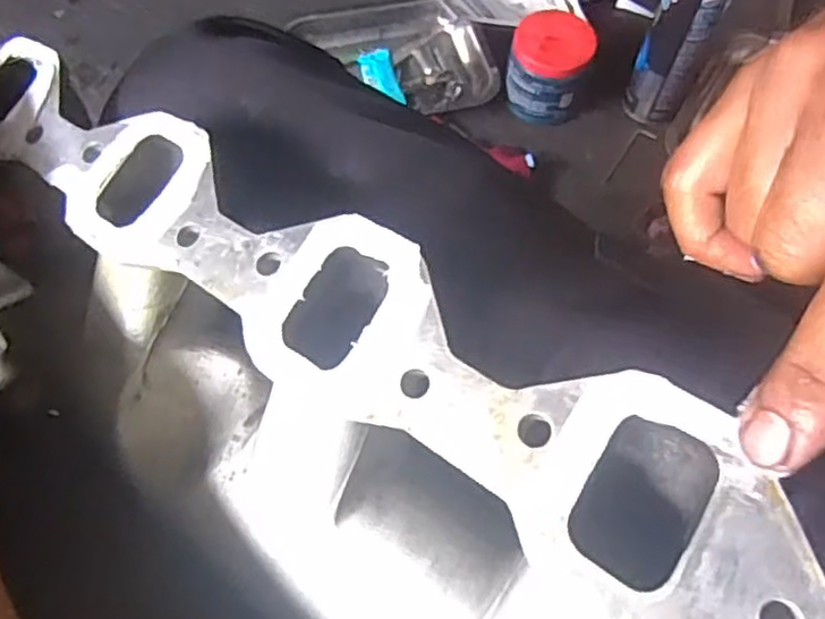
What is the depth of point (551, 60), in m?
0.839
